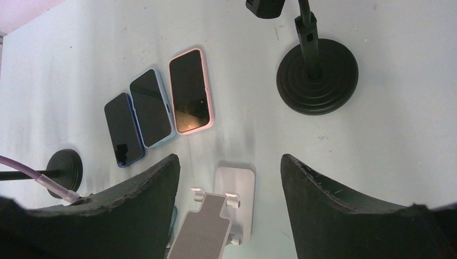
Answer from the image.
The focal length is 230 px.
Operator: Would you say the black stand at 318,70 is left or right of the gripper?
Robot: Right.
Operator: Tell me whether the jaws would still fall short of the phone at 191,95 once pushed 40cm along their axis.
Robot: Nope
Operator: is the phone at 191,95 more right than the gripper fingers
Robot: Nope
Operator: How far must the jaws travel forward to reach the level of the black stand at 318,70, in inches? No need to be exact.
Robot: Approx. 7in.
